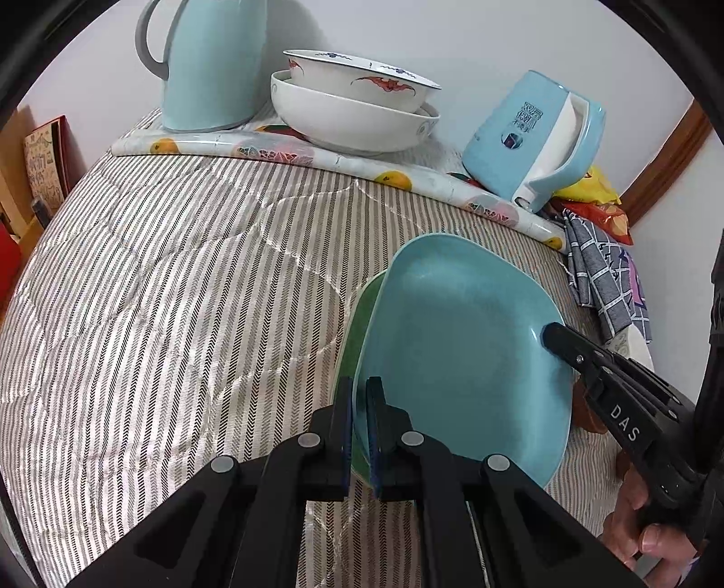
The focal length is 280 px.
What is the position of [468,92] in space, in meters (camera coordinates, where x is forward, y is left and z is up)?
(0.305, -0.174, 0.346)

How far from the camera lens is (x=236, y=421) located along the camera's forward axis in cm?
13.8

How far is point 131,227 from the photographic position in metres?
0.17

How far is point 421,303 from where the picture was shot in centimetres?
17.0

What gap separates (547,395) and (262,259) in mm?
223

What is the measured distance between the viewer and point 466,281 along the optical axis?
0.18 metres

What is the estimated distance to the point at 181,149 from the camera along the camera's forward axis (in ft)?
0.67

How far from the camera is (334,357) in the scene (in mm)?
172

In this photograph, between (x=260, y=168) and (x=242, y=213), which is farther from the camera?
(x=260, y=168)

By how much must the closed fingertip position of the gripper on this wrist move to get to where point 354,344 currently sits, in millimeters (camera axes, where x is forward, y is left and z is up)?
(13, 1, 19)

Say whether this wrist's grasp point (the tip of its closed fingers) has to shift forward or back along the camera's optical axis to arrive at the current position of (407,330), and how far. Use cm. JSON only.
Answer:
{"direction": "forward", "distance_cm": 2.9}

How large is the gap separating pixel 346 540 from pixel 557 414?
15.5cm

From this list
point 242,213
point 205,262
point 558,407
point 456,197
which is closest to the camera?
point 558,407

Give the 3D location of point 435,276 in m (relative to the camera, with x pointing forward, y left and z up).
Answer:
(0.175, -0.050, 0.025)

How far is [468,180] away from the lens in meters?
0.34

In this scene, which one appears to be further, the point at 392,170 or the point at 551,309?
the point at 392,170

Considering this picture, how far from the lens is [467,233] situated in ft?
0.89

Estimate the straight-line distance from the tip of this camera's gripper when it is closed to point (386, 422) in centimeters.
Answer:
4.4

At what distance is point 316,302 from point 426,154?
294 mm

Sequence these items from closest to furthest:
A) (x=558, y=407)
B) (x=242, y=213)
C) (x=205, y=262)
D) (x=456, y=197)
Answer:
(x=558, y=407), (x=205, y=262), (x=242, y=213), (x=456, y=197)

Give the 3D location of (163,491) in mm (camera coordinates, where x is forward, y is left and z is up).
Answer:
(103, 109, -99)

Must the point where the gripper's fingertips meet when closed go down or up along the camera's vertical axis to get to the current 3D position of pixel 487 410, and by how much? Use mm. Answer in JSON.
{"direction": "down", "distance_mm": 27}

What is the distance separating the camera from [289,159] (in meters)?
0.23

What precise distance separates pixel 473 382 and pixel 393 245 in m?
0.13

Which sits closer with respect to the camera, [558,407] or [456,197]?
[558,407]

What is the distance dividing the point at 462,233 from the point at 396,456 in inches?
9.82

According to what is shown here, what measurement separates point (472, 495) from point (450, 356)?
108mm
